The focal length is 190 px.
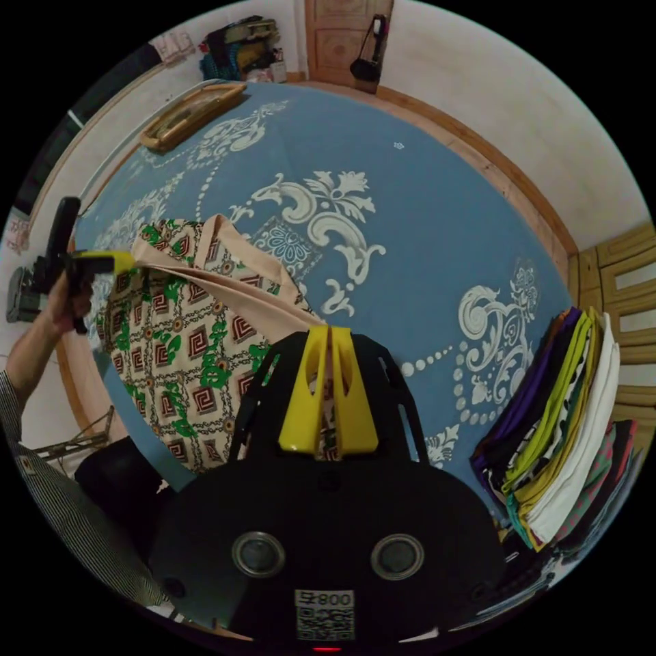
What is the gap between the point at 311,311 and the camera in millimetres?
339

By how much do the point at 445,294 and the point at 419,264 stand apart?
0.262ft

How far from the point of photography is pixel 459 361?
332mm

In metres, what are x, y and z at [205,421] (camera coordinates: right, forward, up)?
(-0.254, 0.317, -0.178)

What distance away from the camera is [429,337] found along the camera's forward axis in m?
0.336

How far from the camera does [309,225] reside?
13.85 inches

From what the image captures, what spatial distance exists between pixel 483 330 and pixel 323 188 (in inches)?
18.36

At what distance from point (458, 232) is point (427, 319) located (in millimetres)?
232

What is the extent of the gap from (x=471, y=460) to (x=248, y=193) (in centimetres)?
81.6

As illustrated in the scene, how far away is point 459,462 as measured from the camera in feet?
1.033

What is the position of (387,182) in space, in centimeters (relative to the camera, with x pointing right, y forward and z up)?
(13.2, 35.3, 35.2)

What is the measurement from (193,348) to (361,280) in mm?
357

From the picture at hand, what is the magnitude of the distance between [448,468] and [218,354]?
541 millimetres

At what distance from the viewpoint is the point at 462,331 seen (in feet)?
1.102

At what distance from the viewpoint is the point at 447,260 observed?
344 mm

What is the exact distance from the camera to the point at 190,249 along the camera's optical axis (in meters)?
0.344

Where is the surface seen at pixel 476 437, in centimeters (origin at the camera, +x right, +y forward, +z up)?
(33.1, 31.9, -23.4)

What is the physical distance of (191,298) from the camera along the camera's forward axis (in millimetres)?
330
